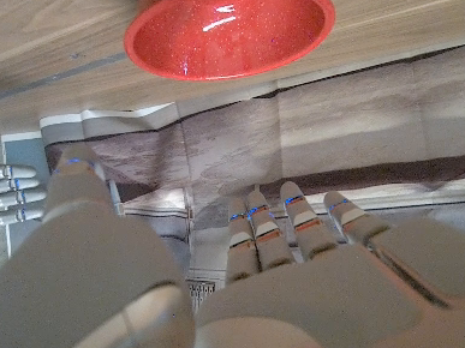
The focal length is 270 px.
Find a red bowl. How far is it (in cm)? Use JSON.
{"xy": [224, 29], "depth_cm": 25.0}
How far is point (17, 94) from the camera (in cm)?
42.7
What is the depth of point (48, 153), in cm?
62.6
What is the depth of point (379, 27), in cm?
34.9
